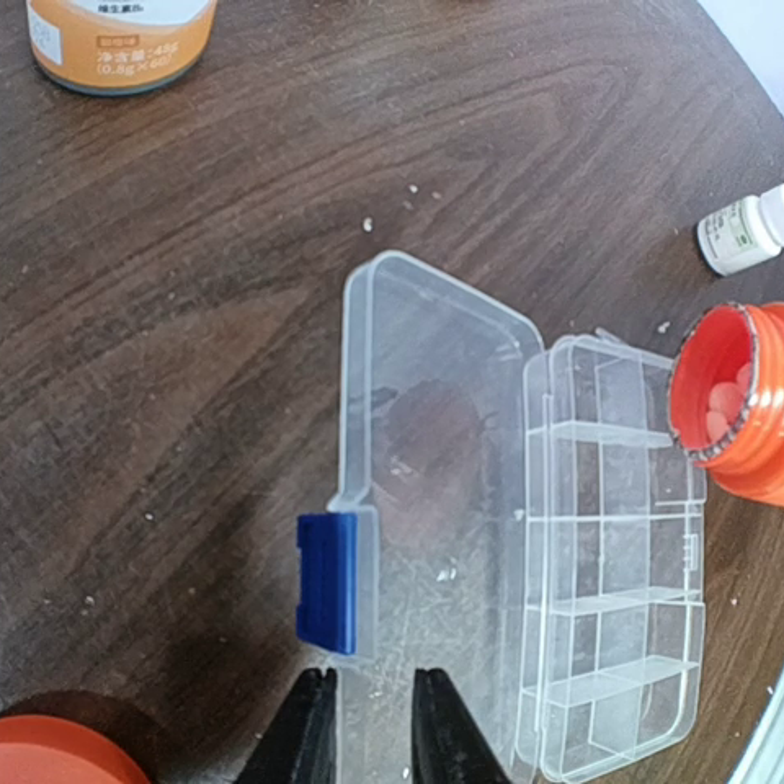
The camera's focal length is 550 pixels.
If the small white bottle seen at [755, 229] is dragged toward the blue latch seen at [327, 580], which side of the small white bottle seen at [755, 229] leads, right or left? Left.
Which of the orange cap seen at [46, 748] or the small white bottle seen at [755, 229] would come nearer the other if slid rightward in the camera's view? The orange cap.
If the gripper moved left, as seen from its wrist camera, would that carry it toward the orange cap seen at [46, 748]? Yes.
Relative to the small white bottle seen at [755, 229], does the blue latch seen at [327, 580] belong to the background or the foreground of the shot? The foreground.
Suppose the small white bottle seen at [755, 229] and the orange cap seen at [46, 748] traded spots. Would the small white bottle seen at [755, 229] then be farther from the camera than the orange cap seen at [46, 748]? No.
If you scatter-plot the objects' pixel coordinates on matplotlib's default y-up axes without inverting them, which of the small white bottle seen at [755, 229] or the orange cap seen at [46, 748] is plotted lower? The small white bottle.
